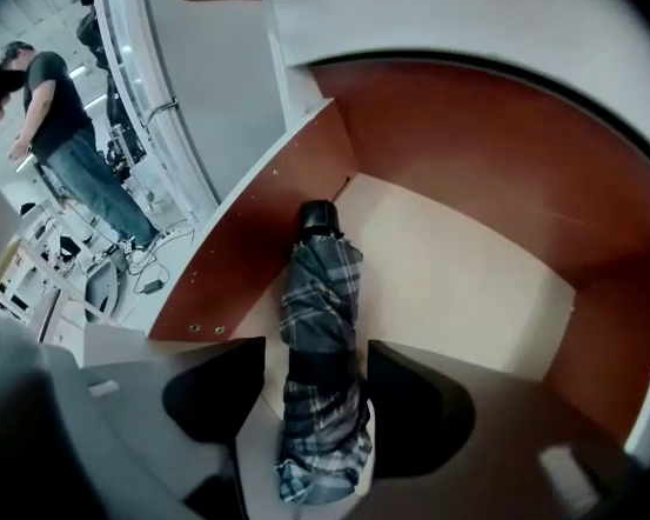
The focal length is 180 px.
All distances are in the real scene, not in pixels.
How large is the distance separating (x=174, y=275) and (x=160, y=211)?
6.202 feet

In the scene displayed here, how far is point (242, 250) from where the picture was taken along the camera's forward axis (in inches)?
5.95

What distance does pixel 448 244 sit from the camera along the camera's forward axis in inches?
5.91

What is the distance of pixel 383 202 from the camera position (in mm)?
183

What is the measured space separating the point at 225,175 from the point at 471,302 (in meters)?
0.580

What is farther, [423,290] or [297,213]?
[297,213]

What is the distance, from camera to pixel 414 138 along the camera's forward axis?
0.408ft

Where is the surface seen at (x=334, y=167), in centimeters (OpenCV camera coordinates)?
(1.1, -9.7, 17.6)

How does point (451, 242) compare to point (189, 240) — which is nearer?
point (451, 242)

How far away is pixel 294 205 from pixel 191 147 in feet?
1.322

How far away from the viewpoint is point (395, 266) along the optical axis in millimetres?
159

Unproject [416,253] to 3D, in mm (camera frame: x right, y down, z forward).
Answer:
(85, -6, 157)

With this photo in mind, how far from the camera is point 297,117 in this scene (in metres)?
0.133

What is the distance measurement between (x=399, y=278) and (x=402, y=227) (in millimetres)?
51

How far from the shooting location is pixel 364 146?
0.165m

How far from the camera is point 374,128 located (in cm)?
14.0

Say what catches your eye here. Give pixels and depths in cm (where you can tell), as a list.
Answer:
- open drawer (253,247): 15.8 cm
- umbrella (320,313)

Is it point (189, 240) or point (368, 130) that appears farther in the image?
point (189, 240)
